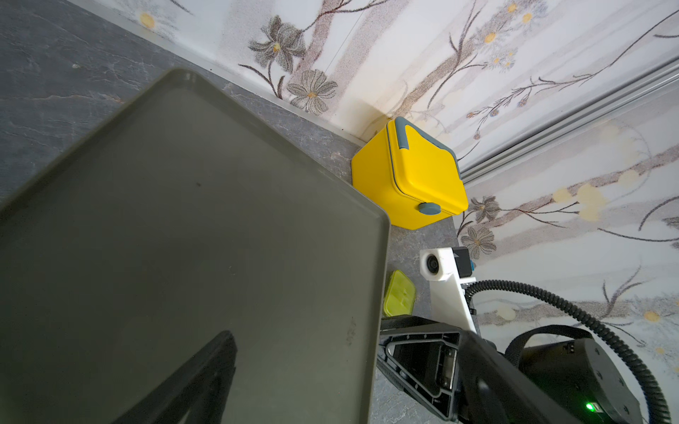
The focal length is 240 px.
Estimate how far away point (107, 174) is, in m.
0.11
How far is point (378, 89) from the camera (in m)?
0.54
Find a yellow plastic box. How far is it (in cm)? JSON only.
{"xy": [404, 168], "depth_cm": 41.5}
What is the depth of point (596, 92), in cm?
60.0
